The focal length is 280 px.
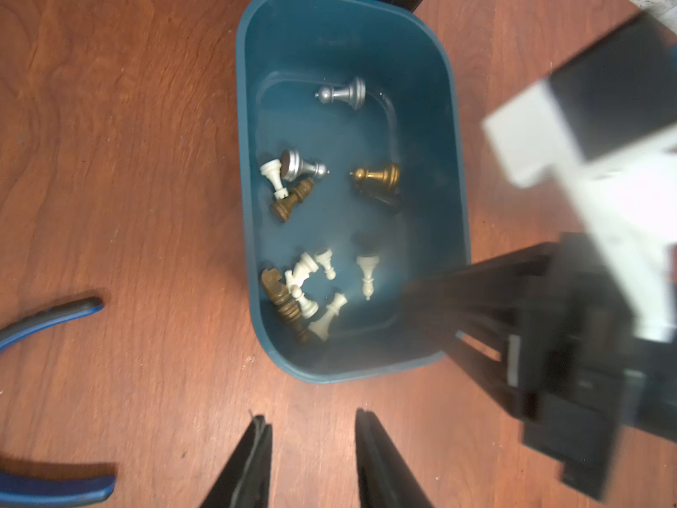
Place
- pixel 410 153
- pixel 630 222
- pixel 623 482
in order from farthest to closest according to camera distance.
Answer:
pixel 623 482 → pixel 410 153 → pixel 630 222

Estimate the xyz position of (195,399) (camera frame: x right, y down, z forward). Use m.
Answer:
(-0.110, 0.104, 0.207)

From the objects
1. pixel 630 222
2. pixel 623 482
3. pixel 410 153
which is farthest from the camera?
pixel 623 482

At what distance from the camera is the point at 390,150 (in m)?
0.28

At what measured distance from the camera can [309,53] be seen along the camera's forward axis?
241 mm

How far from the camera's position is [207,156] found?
223 millimetres

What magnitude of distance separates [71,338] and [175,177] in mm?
128

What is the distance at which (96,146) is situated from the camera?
19.5 cm

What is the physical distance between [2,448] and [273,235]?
0.22 m

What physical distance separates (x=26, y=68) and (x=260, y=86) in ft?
0.53

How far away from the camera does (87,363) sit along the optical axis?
0.18m

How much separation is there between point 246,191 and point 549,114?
0.468 ft

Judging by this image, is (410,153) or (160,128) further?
(410,153)

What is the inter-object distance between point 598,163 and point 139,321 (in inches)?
10.36

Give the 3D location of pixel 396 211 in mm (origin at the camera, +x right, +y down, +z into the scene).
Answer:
(54, -37, 274)

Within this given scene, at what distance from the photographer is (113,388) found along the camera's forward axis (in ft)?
0.61

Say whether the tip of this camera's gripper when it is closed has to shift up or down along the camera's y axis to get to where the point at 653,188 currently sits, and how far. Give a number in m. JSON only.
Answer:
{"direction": "up", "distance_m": 0.071}

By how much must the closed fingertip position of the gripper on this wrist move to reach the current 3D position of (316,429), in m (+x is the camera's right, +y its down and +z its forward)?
(-0.013, 0.089, 0.146)

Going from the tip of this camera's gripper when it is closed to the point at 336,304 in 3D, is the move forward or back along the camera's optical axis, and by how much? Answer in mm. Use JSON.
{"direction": "forward", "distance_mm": 145}

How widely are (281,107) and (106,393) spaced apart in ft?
0.80

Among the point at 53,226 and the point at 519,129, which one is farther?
the point at 53,226

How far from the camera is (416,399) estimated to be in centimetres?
27.6

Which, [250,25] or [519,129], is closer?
[519,129]

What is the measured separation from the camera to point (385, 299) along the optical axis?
0.26 metres

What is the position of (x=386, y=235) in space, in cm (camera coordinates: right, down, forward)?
(4.4, -1.6, 27.0)

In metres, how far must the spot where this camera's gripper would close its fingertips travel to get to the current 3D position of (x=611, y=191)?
0.13

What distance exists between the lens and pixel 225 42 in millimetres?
236
